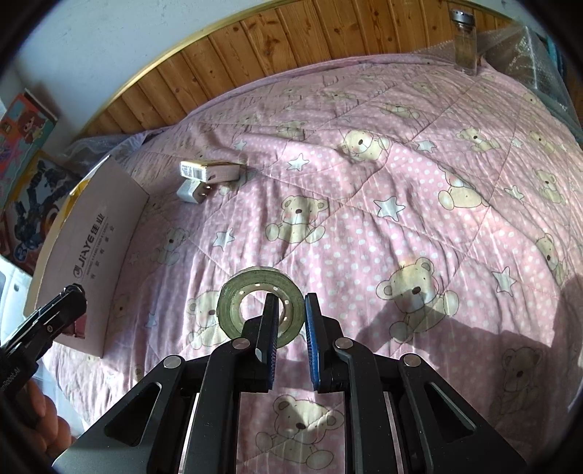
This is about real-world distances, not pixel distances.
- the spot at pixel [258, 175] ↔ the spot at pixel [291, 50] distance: 42.9 cm
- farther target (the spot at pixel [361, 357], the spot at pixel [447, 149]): the spot at pixel [447, 149]
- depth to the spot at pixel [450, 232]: 15.9 cm
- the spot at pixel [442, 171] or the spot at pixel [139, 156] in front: the spot at pixel [442, 171]
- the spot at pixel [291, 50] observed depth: 41.7 cm
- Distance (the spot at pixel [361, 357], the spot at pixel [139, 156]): 73.6 cm
